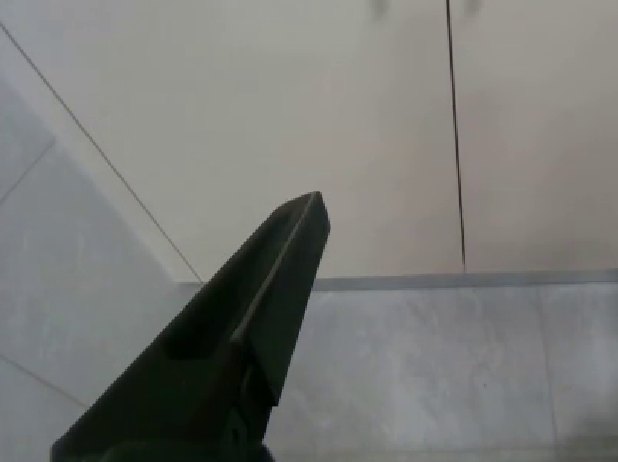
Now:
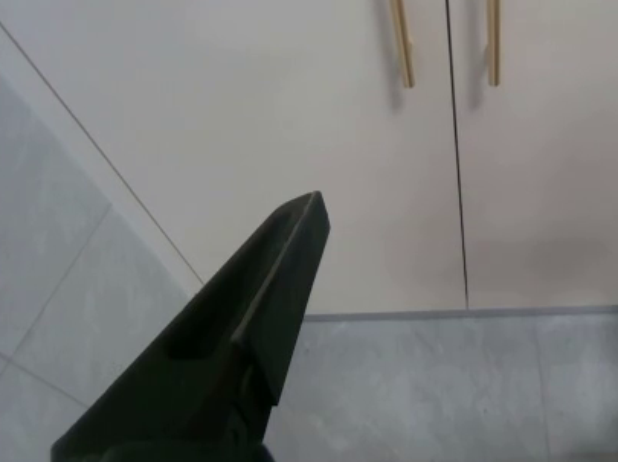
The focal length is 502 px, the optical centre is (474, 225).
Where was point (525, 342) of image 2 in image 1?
[528, 312]
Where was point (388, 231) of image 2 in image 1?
[374, 174]
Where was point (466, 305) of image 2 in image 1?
[463, 268]
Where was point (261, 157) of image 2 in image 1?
[224, 76]
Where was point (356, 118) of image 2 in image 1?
[332, 23]
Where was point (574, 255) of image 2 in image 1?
[583, 207]
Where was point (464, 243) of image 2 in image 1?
[460, 190]
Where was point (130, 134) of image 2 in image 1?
[66, 43]
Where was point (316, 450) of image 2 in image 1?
[297, 428]
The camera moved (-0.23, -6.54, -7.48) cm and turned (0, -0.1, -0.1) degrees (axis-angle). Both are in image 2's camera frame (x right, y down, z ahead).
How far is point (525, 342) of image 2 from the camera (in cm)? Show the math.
Match in image 1: (528, 312)
Lens distortion: small
Without the rotation = (528, 312) rotated by (0, 0.1, 0.1) degrees = (529, 312)
Disparity in y = 312 - 342 = -30 px
Pixels from centre = 312 - 225 = 87 px
Depth = (focal length * move down - pixels from centre * move ahead) / disparity = (502 * (-6.54) - 87 * (-7.48)) / (-30) = (-3283.08 - (-650.76)) / (-30) = -2632.32 / (-30) = 87.7 cm
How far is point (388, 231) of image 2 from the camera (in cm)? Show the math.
Match in image 1: (374, 174)
Lens distortion: small
Without the rotation = (374, 174) rotated by (0, 0.1, 0.1) degrees = (375, 174)
Disparity in y = 174 - 231 = -57 px
Pixels from centre = 174 - 225 = -51 px
Depth = (focal length * move down - pixels from centre * move ahead) / disparity = (502 * (-6.54) - (-51) * (-7.48)) / (-57) = (-3283.08 - 381.48) / (-57) = -3664.56 / (-57) = 64.3 cm
